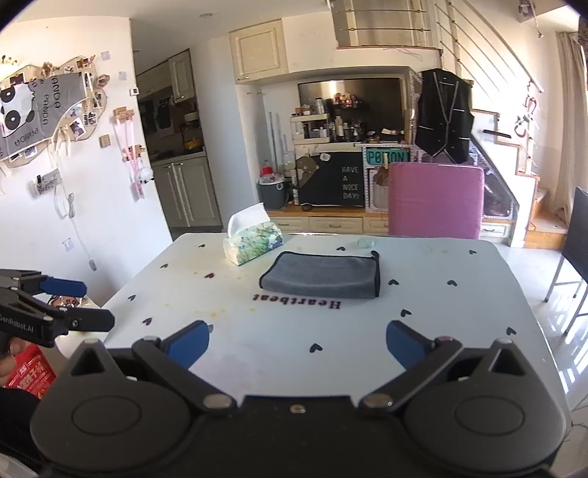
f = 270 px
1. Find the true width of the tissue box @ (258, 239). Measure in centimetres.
approx. 9.5cm
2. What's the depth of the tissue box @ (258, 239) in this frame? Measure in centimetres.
approx. 84.0cm
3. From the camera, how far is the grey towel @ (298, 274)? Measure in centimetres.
approx. 72.8cm
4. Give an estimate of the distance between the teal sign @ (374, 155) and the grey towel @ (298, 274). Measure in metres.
approx. 1.665m
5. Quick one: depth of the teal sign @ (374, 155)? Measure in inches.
approx. 80.1in
